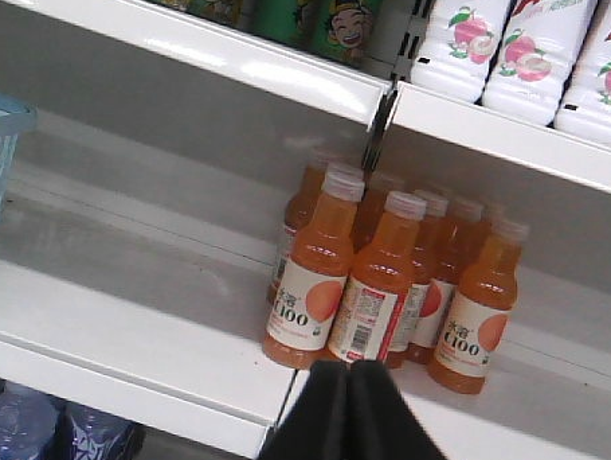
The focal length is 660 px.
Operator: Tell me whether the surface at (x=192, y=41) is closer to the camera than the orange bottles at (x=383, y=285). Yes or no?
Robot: yes
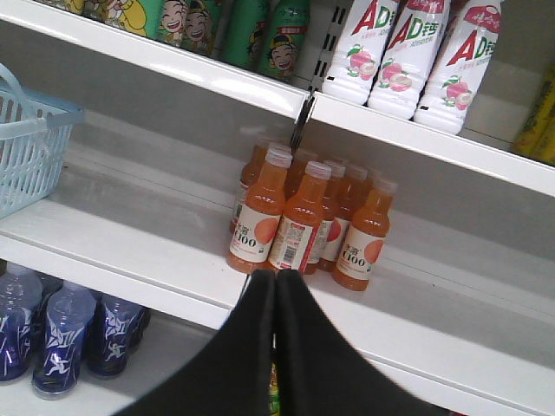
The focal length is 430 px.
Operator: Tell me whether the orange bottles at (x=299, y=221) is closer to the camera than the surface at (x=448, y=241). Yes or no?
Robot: yes
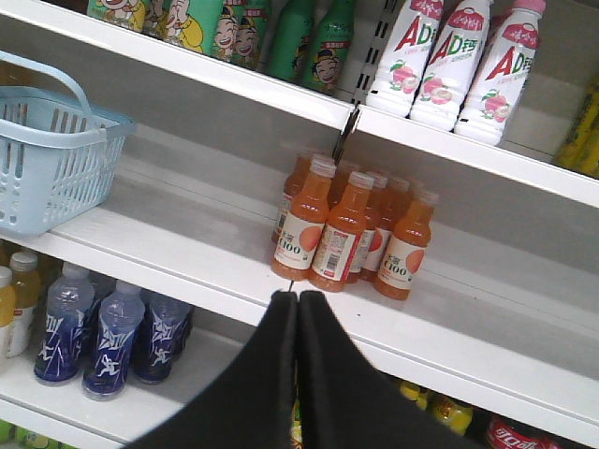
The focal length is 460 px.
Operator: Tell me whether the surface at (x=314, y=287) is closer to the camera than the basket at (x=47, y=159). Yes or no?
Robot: no
